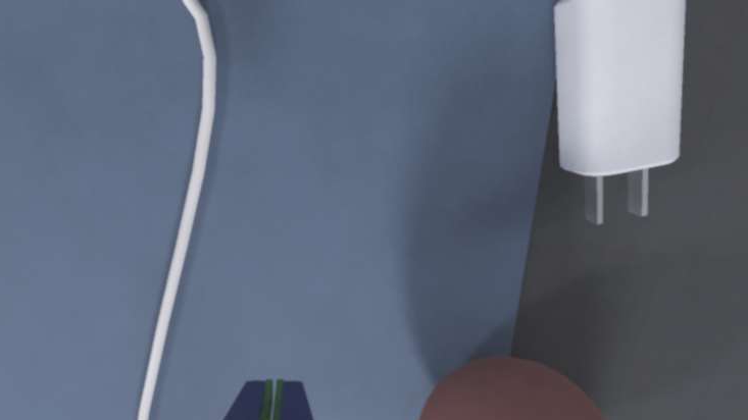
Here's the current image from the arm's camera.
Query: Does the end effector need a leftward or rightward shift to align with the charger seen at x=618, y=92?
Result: Pretty sure it's right.
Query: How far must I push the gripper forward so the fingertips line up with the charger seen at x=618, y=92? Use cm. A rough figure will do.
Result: The charger seen at x=618, y=92: 2 centimeters.
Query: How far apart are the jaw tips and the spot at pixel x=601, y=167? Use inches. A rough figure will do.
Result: Roughly 4 inches.
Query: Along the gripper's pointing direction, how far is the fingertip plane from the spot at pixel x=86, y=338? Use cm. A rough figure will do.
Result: 4 centimeters ahead.
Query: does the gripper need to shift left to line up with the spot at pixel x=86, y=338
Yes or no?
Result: yes
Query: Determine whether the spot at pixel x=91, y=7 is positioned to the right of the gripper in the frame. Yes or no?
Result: no
